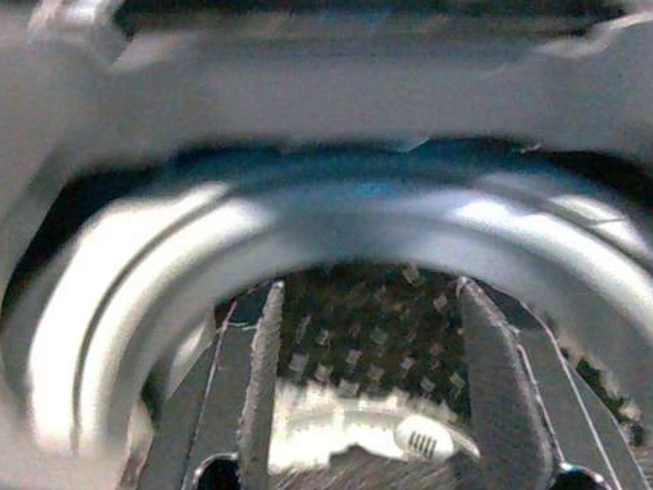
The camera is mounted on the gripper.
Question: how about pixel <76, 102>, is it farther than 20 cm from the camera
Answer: yes

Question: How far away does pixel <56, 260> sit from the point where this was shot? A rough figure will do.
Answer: About 33 cm from the camera.

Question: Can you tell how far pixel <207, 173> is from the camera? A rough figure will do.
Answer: Roughly 40 cm from the viewpoint.

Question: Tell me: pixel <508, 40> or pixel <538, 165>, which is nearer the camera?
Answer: Closer: pixel <508, 40>

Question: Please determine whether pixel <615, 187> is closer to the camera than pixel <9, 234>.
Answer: no

